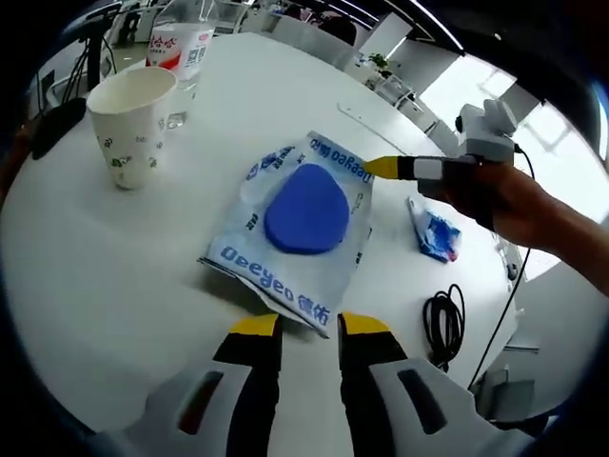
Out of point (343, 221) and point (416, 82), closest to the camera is point (343, 221).
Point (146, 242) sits 4.1 inches from the camera.
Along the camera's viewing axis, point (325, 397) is 4.4 inches out.
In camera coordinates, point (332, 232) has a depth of 7.0 inches.
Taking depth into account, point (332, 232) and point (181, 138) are 7.0 inches apart.
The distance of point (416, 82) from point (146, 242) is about 214.7 inches.
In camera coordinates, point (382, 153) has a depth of 14.6 inches.
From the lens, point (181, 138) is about 6.2 inches away.
